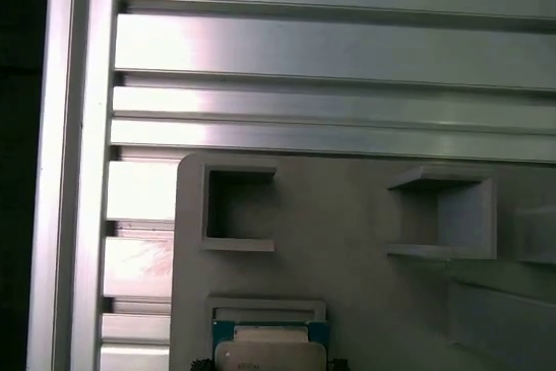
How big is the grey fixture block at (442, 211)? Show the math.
Real size ~ 4.7 cm
Edges: (399, 211), (495, 211)
Size in the image = 495 - 399 = 96 px
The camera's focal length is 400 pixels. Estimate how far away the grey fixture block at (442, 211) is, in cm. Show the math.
Distance = focal length * real size / size in the image = 400 * 4.7 / 96 = 19.6 cm
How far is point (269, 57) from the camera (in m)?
0.21
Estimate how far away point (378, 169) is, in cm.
20.8
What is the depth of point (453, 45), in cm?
21.7
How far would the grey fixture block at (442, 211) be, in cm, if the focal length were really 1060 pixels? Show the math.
Distance = focal length * real size / size in the image = 1060 * 4.7 / 96 = 51.9 cm
